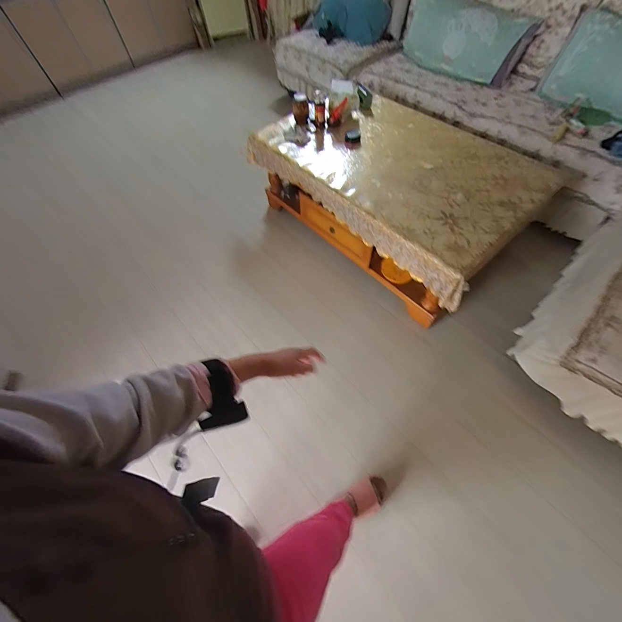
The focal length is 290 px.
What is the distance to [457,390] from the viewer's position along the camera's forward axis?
4.207 feet

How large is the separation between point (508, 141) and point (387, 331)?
1.217m

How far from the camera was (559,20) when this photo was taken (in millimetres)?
1640

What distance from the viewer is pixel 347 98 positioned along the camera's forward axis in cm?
149.7

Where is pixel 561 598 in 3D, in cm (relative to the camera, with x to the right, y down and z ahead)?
(81.7, 93.6, 95.4)

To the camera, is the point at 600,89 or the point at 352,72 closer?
the point at 600,89

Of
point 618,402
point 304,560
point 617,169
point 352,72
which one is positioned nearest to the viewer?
point 304,560

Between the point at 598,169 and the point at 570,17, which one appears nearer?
the point at 598,169

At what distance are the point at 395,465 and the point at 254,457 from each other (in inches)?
22.73

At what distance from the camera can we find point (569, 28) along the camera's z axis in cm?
165.2

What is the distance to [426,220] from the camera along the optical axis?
45.85 inches

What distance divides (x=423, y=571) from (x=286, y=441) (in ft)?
2.230

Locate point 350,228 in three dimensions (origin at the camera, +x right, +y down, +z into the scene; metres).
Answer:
(0.184, -0.379, 1.348)

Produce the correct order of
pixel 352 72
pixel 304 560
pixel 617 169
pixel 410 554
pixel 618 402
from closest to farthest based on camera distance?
pixel 304 560 → pixel 618 402 → pixel 410 554 → pixel 617 169 → pixel 352 72

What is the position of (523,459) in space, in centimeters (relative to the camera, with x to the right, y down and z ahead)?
(84.3, 58.8, 116.0)

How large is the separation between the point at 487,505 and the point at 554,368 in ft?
1.904

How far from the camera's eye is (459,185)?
4.217 ft

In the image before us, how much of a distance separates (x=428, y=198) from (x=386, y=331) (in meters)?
0.629

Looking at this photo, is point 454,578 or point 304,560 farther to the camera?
point 454,578

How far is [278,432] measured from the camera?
4.272 ft

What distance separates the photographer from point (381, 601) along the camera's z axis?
3.539 feet

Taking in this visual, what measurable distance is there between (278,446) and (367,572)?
577mm

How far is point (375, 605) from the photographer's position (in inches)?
42.56
